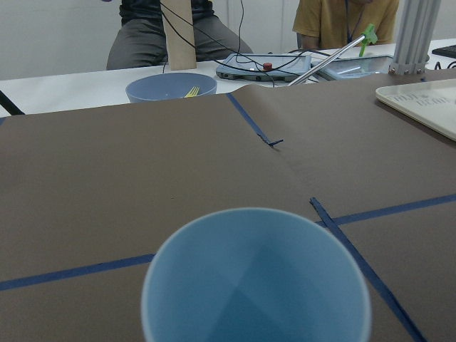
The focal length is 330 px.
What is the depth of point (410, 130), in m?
0.492
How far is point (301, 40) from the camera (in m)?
1.719
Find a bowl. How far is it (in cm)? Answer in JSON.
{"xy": [169, 85], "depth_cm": 78.9}
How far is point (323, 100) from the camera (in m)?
0.604
